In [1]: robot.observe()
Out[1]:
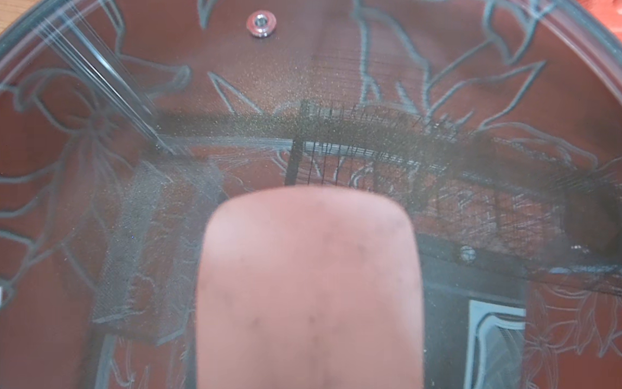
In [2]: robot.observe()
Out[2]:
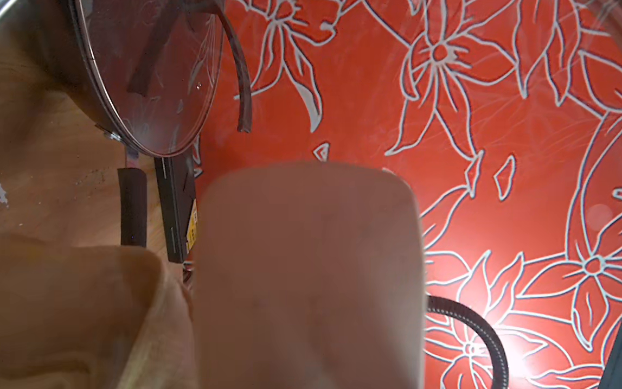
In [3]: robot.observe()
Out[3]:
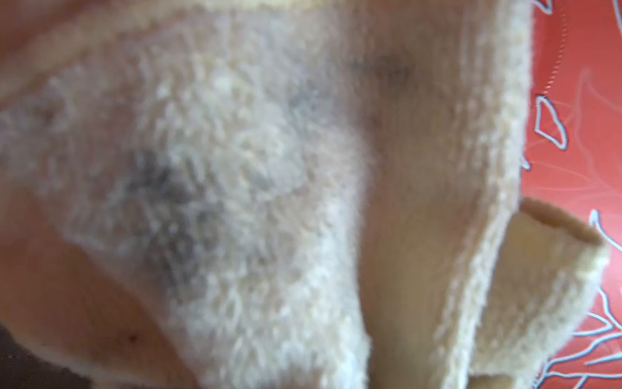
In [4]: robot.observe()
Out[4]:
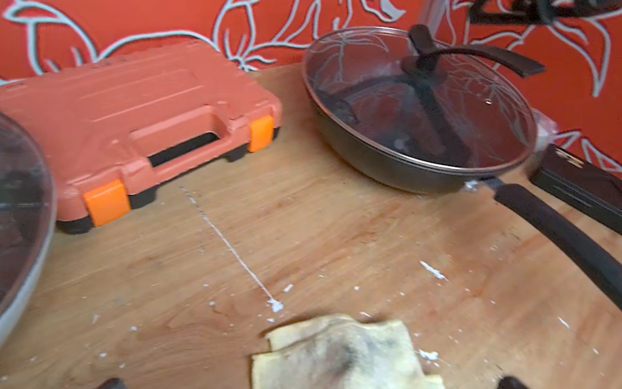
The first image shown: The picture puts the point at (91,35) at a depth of 15.4 centimeters.
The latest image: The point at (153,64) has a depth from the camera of 45.9 centimeters.
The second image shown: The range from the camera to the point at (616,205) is 69.1 centimeters.
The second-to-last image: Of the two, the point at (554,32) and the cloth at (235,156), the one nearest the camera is the cloth at (235,156).
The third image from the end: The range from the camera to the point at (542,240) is 71.6 centimeters.
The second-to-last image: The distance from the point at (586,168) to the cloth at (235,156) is 64.6 centimeters.
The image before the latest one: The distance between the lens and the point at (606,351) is 56.5 centimeters.
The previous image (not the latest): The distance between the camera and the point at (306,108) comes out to 5.8 centimeters.
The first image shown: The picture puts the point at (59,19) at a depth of 14.7 centimeters.
